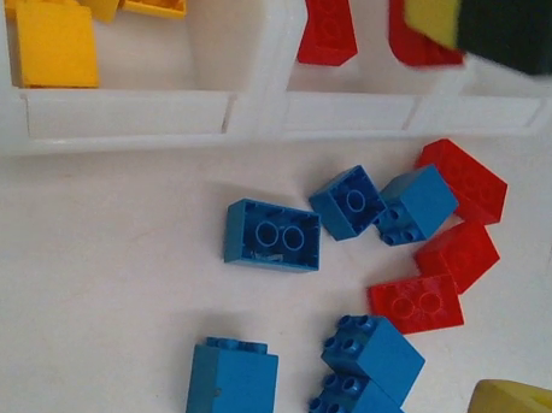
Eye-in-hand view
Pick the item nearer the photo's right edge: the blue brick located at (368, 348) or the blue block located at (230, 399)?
The blue brick.
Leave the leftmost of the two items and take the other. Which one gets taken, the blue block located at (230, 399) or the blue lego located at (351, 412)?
The blue lego.
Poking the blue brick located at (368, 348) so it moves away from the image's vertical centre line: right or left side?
Left.
